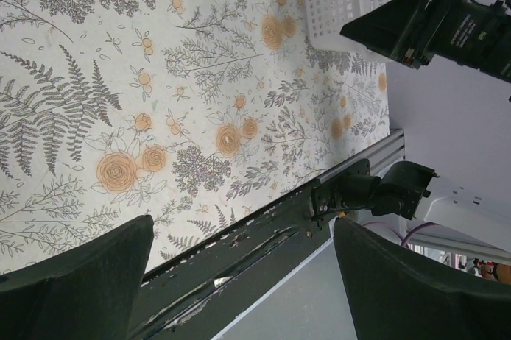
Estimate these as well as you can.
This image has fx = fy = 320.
Estimate how far the basket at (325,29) sits to the left or right of the gripper tips. Reply in plain English.
Roughly 121mm to the right for the basket.
Distance the end effector must still advance to draw level with the basket? Reply in plain English.
Looks like 408mm.
